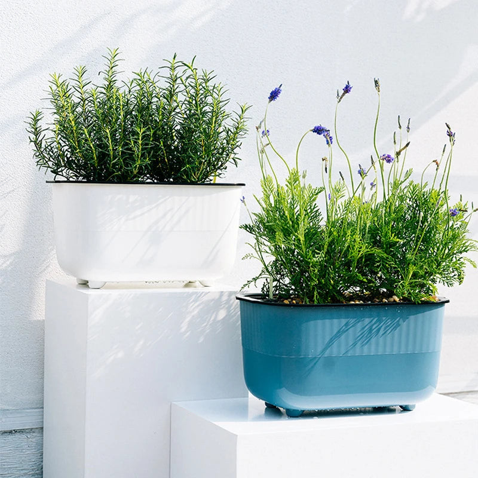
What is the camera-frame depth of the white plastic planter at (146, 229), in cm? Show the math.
Opposite edges: (54, 235), (237, 236)
Real size across the line of sight ≈ 33.7 cm
Size in the image = √((237 - 54)² + (236 - 235)²) = 183 px
Focal length ≈ 1570 px
Depth = focal length × real size / size in the image = 1570 × 33.7 / 183 = 289.1 cm
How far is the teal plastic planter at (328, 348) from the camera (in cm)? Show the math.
Opposite edges: (241, 349), (441, 354)
Real size across the line of sight ≈ 34.8 cm
Size in the image = √((441 - 241)² + (354 - 349)²) = 200 px
Depth = focal length × real size / size in the image = 1570 × 34.8 / 200 = 273.2 cm
